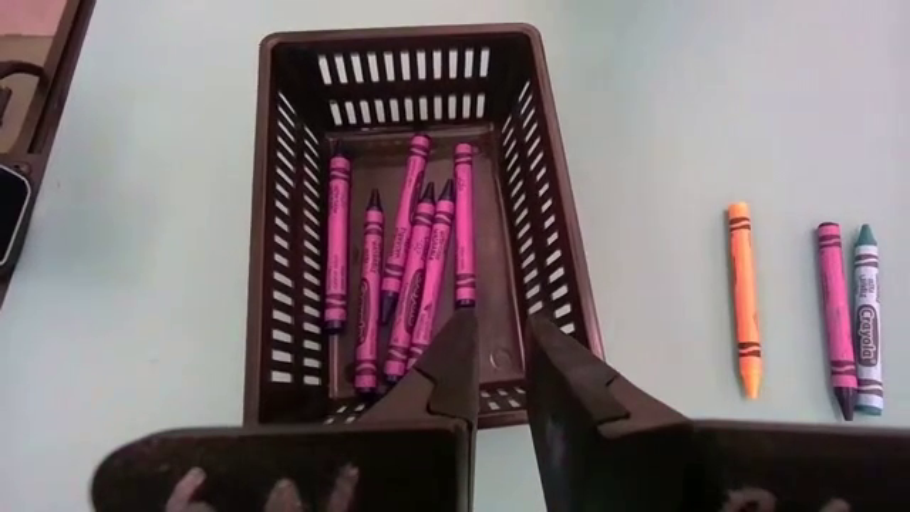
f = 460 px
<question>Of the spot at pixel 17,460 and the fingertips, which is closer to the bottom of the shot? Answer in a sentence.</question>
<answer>The spot at pixel 17,460 is nearer the bottom of the shot than the fingertips.</answer>
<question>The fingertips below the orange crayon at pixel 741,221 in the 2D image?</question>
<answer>Yes.</answer>
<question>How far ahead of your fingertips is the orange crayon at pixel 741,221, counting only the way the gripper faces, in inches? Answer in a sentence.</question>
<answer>The orange crayon at pixel 741,221 lies ahead of the gripper tips, along the gripper axis, by 4.6 in.</answer>
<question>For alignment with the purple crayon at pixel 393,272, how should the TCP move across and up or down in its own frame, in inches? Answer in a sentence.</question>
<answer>The sideways and vertical offset from the gripper's axis to the purple crayon at pixel 393,272 is 1.6 in left and 0.8 in down.</answer>
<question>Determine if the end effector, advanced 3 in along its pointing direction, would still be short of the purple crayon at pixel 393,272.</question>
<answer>yes</answer>
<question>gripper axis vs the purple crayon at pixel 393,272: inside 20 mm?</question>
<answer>no</answer>
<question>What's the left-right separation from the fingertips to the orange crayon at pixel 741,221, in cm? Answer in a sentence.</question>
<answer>Seen from the wrist camera, the orange crayon at pixel 741,221 is offset from the fingertips by 12.3 cm right.</answer>
